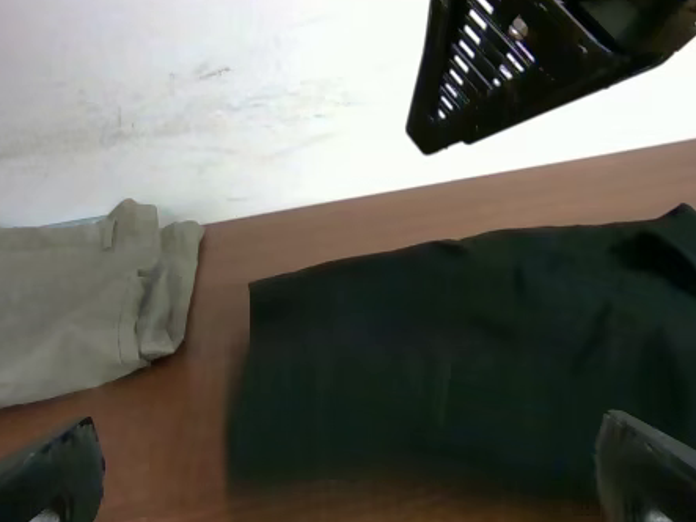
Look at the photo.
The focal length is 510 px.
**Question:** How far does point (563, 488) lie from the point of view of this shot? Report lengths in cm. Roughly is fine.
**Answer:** I'd estimate 27 cm.

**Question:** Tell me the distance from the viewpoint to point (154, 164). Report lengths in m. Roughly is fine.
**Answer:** The camera is 0.58 m from point (154, 164).

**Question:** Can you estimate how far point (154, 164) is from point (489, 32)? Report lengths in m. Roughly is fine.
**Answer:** About 0.50 m.

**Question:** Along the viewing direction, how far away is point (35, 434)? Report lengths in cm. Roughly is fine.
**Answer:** Approximately 35 cm.

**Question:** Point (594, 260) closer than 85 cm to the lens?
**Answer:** Yes

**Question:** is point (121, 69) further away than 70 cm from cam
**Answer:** No

